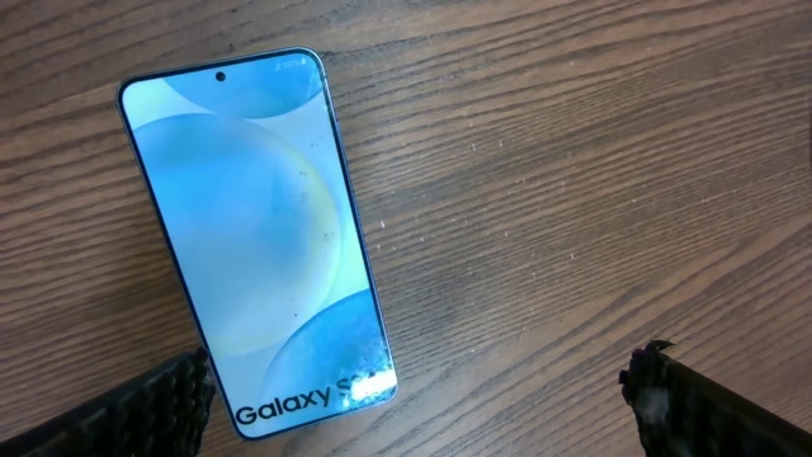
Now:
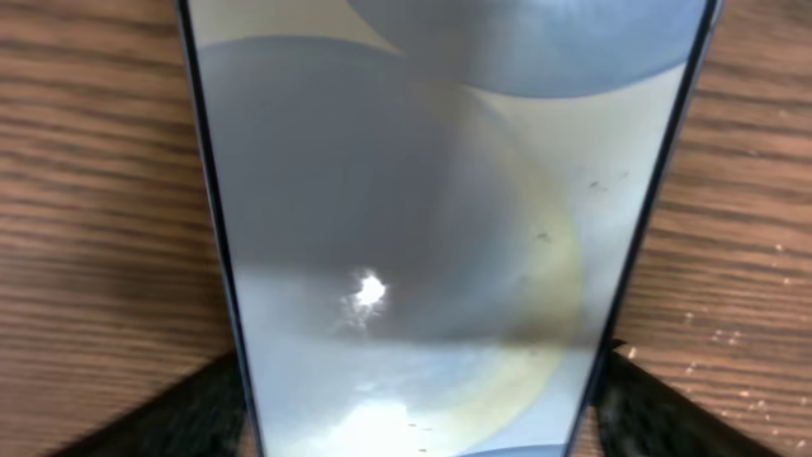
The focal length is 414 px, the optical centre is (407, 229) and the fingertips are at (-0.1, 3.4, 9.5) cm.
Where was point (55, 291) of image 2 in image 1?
[83, 324]
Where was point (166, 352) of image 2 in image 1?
[154, 336]
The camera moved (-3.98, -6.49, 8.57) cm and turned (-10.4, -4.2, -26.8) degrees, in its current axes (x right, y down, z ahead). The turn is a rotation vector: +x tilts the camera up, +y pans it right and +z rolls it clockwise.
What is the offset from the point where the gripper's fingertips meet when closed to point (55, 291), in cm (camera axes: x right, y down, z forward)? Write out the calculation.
In image 1: (83, 324)
Lens distortion: small
Corrected for the turn = (83, 324) rotated by (10.4, 4.2, 26.8) degrees = (136, 106)
Shift in y = 106 - 291 = -185 px
Pixels from centre = 106 - 229 = -123 px
Depth = (focal length * move down - pixels from centre * move ahead) / shift = (414 * (-6.49) - (-123) * 8.57) / (-185) = (-2686.86 - (-1054.11)) / (-185) = -1632.75 / (-185) = 8.8 cm
Right of the camera = (x - centre x) * depth / focal length = (55 - 407) * 8.8 / 414 = -7.5 cm
Down from the camera = (y - centre y) * depth / focal length = (291 - 229) * 8.8 / 414 = 1.3 cm
Offset = (right, down, depth) - fingertips = (-7.5, 1.3, 8.8) - (-0.1, 3.4, 9.5) = (-7.4, -2.1, -0.7) cm
Is that point where the fingertips would close? no
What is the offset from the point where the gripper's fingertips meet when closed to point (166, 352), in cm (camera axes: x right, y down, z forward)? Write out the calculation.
In image 1: (154, 336)
Lens distortion: small
Corrected for the turn = (154, 336) rotated by (10.4, 4.2, 26.8) degrees = (191, 147)
Shift in y = 147 - 352 = -205 px
Pixels from centre = 147 - 229 = -82 px
Depth = (focal length * move down - pixels from centre * move ahead) / shift = (414 * (-6.49) - (-82) * 8.57) / (-205) = (-2686.86 - (-702.74)) / (-205) = -1984.12 / (-205) = 9.7 cm
Right of the camera = (x - centre x) * depth / focal length = (166 - 407) * 9.7 / 414 = -5.6 cm
Down from the camera = (y - centre y) * depth / focal length = (352 - 229) * 9.7 / 414 = 2.9 cm
Offset = (right, down, depth) - fingertips = (-5.6, 2.9, 9.7) - (-0.1, 3.4, 9.5) = (-5.5, -0.5, 0.2) cm
Is that point where the fingertips would close? no
